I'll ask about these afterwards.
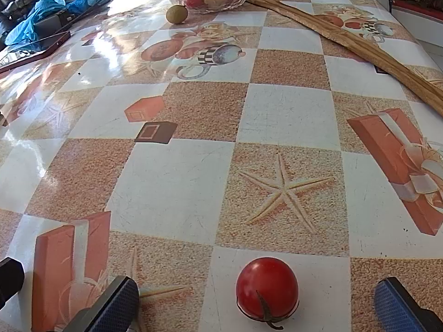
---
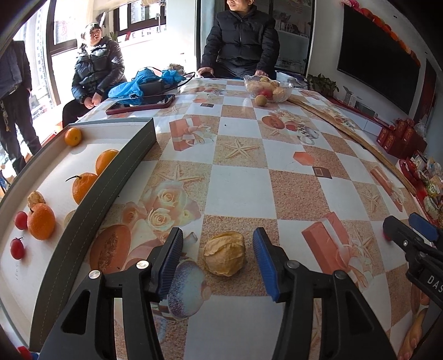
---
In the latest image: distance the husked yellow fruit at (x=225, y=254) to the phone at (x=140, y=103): 0.37 meters
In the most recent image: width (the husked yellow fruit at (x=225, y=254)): 0.03 meters
